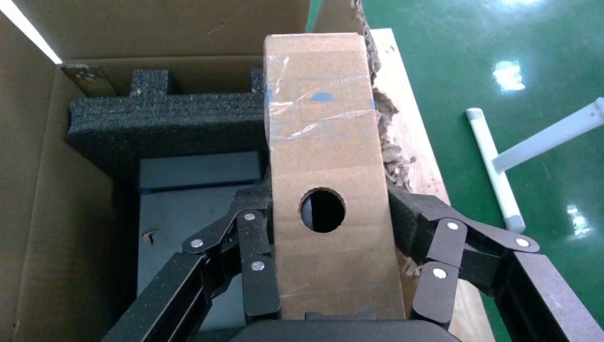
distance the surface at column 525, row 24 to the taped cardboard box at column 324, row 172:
59.8 inches
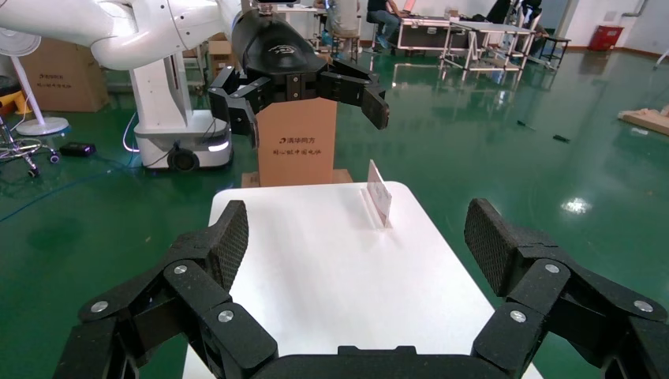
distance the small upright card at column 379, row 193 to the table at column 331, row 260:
8.8 inches
